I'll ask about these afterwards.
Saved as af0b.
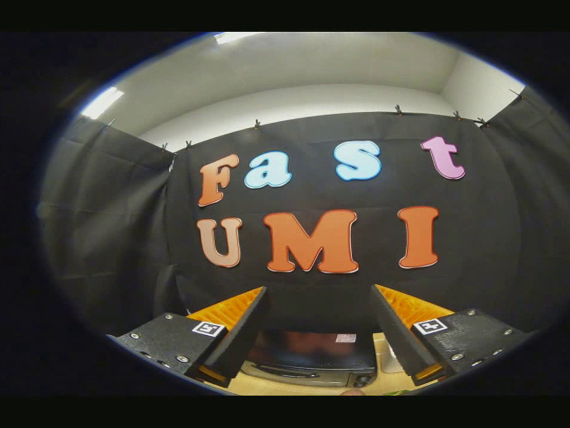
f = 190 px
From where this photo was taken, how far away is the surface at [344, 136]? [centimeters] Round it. 80
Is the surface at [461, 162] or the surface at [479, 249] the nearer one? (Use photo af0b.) surface at [479, 249]
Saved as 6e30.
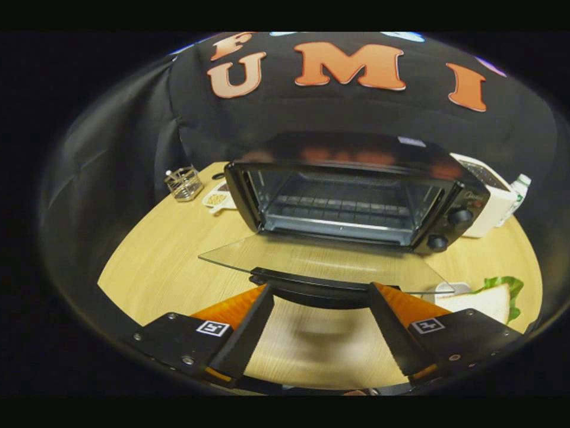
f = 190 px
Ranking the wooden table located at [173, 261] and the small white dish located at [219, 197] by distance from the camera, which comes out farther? small white dish
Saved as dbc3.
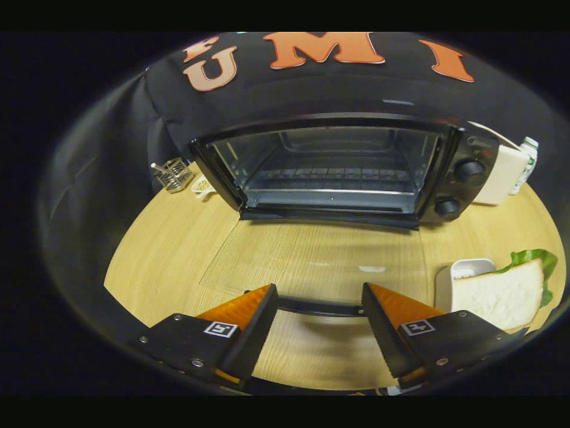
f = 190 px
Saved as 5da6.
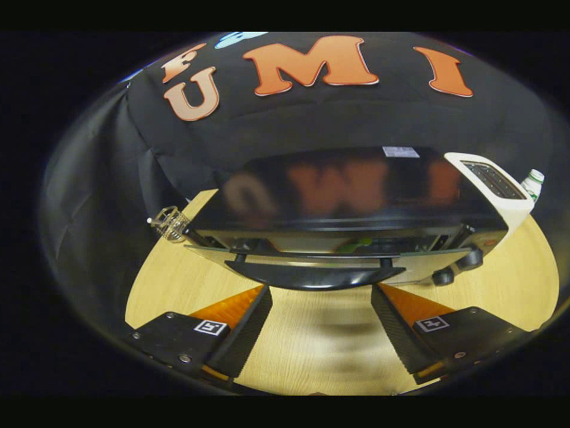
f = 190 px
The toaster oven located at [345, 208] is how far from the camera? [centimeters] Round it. 18
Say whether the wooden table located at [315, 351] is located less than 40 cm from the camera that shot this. Yes.
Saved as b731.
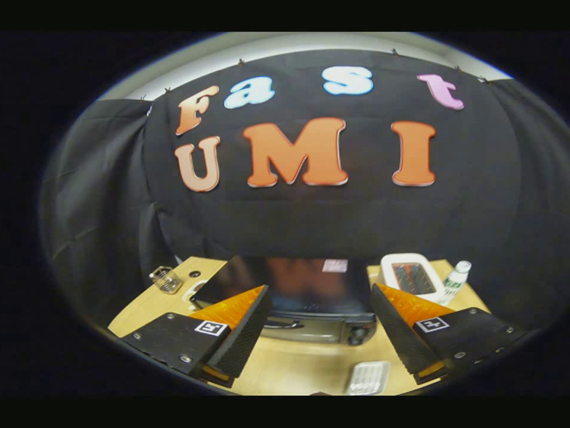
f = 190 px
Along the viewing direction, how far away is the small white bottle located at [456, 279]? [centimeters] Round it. 32
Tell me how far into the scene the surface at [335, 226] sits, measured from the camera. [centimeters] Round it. 72
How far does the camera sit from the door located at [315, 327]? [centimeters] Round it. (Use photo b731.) 32
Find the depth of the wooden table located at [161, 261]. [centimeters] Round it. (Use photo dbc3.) 34
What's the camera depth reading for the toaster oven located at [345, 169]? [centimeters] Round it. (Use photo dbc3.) 32
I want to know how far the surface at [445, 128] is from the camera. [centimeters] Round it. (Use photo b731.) 47
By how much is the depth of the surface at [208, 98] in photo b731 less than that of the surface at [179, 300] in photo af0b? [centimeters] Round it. 28
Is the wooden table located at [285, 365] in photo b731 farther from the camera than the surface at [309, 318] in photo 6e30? Yes.
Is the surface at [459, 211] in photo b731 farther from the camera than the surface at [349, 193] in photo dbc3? Yes.
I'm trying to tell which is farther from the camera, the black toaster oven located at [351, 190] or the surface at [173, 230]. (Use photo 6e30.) surface at [173, 230]
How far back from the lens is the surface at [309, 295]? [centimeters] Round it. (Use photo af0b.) 73
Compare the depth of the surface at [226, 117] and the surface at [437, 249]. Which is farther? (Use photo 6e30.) surface at [226, 117]
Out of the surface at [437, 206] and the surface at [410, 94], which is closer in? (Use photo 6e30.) surface at [437, 206]
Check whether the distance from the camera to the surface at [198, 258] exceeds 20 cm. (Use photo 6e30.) Yes.
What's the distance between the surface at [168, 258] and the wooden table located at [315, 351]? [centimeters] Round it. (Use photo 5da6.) 51
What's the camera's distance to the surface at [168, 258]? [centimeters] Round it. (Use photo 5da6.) 51
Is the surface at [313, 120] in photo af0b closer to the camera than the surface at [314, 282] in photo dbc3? No.
